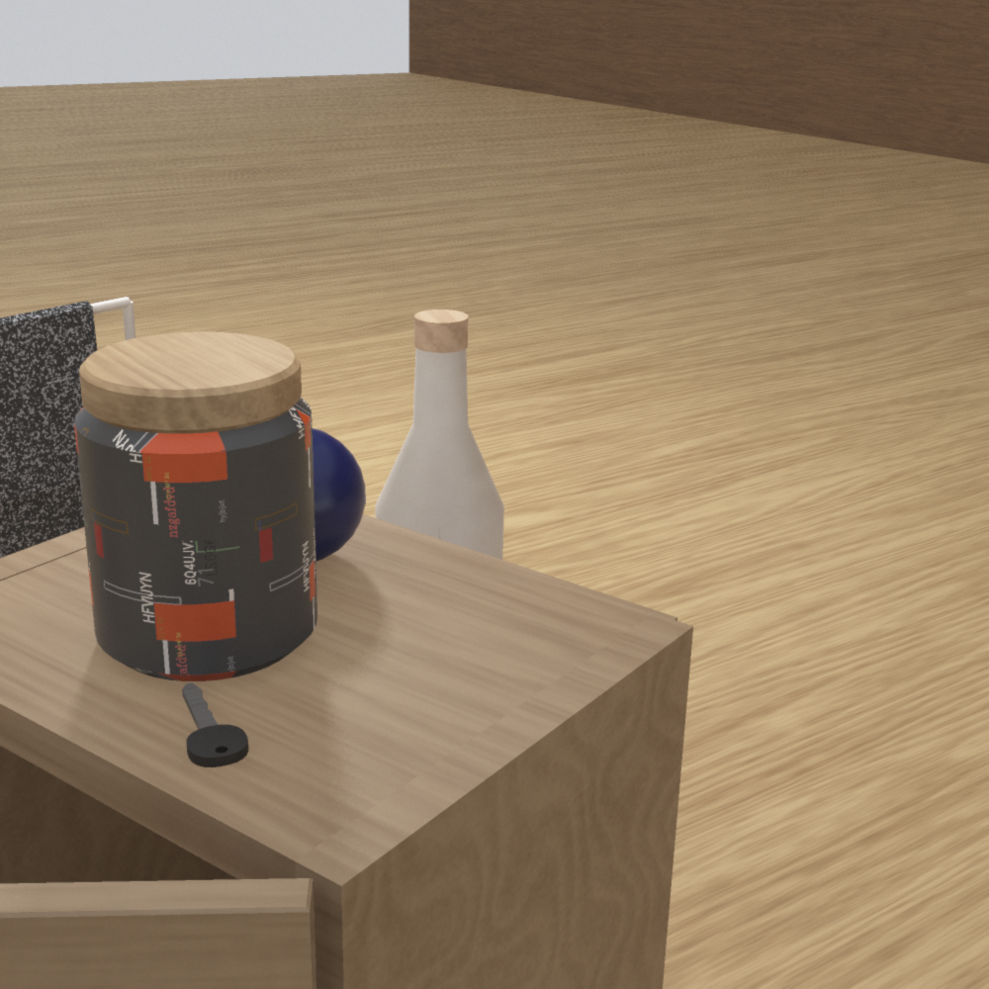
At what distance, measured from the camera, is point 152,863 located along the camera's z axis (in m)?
0.655

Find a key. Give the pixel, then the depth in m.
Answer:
(212, 735), 0.435 m

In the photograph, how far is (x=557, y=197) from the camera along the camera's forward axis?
9.564 ft

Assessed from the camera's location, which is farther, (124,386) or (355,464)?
(355,464)

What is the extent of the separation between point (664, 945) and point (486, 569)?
6.95 inches

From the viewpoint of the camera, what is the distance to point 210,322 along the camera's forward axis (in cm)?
189.4

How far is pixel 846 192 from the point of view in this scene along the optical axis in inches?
120.49

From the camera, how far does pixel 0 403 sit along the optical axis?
0.824m

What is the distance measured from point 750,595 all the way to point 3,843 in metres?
0.694

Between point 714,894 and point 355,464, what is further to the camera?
point 714,894

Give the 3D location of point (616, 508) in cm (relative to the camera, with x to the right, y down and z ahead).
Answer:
(11.6, 1.4, 129.6)

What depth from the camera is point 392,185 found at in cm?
301.1

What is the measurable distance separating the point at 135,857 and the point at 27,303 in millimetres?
1491

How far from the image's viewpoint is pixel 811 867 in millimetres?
793

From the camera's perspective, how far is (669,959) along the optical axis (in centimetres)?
71.8

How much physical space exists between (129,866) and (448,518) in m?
0.252

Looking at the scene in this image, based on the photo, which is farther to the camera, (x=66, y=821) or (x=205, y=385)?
(x=66, y=821)

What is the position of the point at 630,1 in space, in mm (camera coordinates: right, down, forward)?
(451, -1634, 4516)
